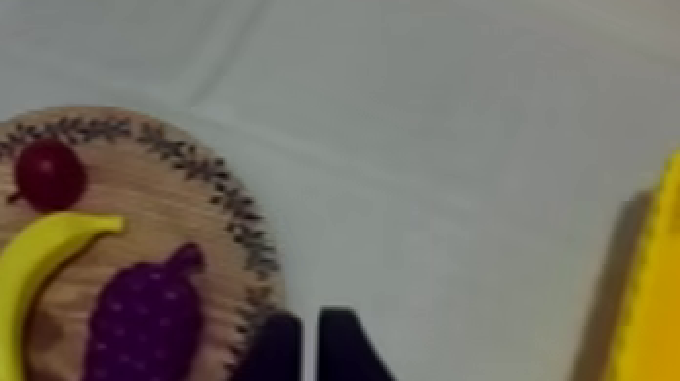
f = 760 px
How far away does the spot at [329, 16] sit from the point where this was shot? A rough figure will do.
23 inches.
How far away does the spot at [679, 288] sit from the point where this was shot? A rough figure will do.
19 inches.
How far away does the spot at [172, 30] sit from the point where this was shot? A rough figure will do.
23 inches.
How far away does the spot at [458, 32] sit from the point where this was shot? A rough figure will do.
23 inches.
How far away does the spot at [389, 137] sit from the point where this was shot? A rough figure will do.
21 inches.
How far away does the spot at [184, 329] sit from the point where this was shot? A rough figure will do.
17 inches.
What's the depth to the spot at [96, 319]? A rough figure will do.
17 inches.
